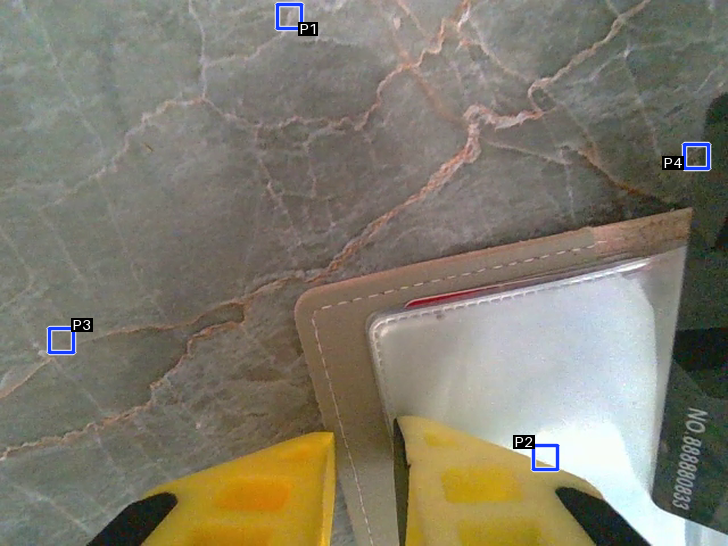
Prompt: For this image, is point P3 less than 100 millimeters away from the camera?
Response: Yes

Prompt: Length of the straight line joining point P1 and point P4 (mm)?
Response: 81 millimeters

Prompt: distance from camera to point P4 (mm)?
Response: 87 millimeters

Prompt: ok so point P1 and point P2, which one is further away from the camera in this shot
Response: Point P2

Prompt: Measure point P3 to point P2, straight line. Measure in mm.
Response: 100 millimeters

